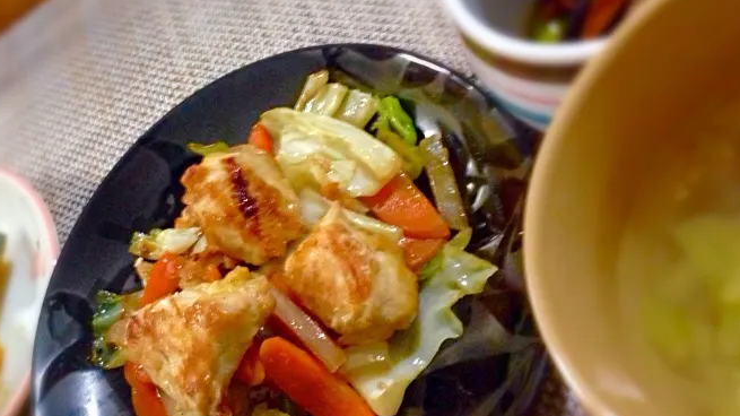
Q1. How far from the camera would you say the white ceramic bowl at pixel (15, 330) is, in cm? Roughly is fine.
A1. ~59 cm

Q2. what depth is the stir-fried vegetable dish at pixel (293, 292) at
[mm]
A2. ~461 mm

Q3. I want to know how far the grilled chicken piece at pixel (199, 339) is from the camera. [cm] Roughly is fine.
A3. ~44 cm

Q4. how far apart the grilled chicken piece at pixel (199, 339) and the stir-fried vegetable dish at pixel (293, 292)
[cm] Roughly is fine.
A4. ~4 cm

